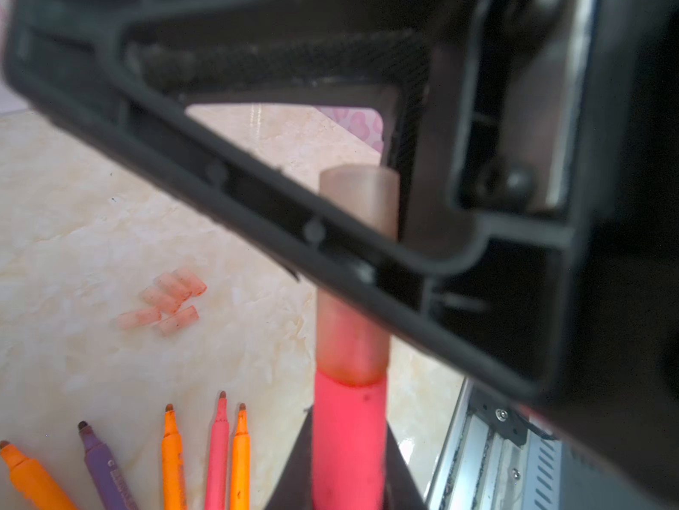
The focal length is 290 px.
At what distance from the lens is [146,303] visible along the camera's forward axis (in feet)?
1.04

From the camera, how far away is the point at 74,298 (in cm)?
30.0

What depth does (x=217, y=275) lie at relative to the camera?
360 millimetres

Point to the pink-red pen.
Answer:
[350, 421]

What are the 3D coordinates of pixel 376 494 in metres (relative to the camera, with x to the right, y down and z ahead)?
(0.008, 0.050, 0.064)

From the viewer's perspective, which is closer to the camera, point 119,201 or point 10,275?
point 10,275

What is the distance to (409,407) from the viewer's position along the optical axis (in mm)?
330

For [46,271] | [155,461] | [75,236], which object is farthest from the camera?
[75,236]

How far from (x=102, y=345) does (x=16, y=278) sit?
0.379 ft

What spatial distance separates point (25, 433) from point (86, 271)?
14.8cm

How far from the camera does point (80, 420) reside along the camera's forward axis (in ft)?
0.81

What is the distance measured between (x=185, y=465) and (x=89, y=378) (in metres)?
0.12

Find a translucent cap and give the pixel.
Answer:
(352, 346)

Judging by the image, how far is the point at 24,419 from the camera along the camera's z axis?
0.24 m

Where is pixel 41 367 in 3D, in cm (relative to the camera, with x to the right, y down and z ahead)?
(-26.5, 9.3, 26.0)

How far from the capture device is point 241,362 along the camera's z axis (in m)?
0.31

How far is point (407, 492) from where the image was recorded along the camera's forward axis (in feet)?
0.20

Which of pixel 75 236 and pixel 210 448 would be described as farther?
pixel 75 236

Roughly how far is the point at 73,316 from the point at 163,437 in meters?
0.15
